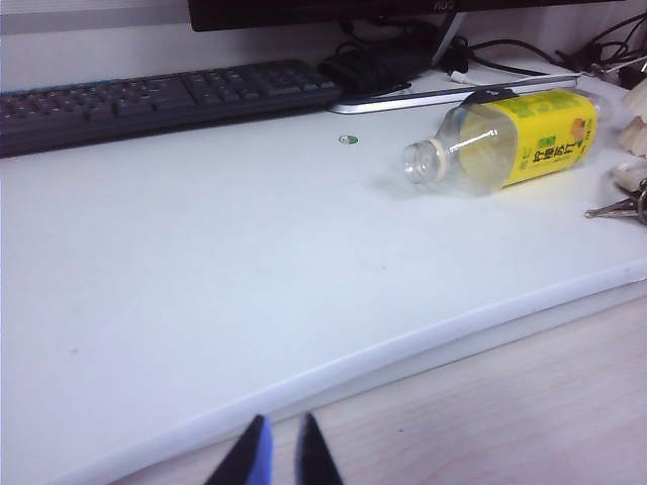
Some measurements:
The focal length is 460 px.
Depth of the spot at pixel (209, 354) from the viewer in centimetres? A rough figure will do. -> 22 cm.
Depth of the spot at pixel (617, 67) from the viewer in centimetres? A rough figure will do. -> 66 cm.
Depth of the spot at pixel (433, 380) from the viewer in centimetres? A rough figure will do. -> 28 cm.
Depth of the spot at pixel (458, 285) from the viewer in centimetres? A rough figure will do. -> 26 cm.
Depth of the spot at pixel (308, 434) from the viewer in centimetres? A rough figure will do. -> 9 cm.
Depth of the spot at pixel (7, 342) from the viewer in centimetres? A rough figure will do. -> 22 cm.
